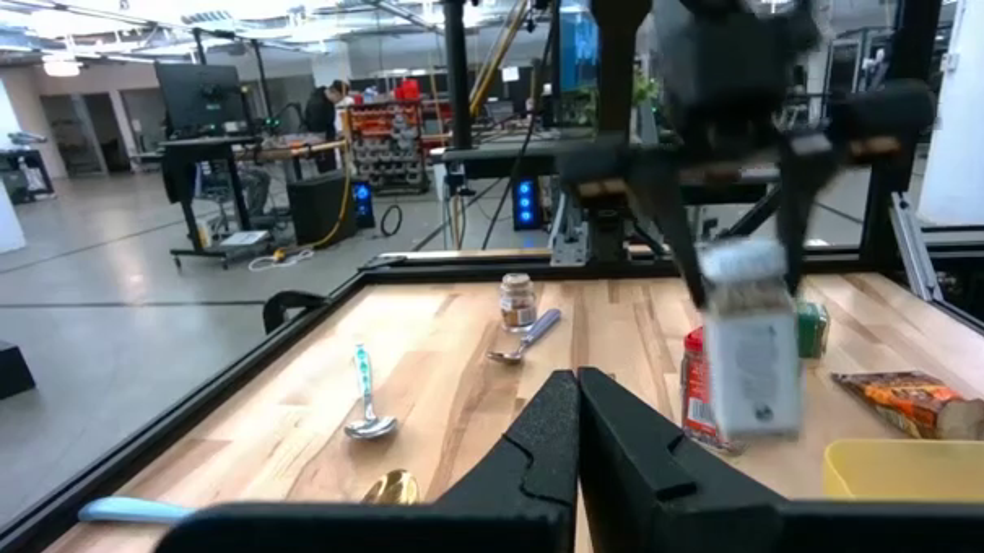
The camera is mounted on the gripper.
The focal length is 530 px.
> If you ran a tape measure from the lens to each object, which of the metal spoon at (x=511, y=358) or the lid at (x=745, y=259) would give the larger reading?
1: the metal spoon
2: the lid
1: the metal spoon
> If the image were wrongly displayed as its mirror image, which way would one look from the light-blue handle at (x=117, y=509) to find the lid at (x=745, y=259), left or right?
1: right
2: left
2: left
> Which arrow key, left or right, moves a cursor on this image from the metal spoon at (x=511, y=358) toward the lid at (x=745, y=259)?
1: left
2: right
2: right
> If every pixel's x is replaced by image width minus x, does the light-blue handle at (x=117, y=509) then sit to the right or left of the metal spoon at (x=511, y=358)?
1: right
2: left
1: right
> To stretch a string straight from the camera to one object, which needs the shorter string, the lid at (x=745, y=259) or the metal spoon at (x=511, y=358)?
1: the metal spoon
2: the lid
2: the lid
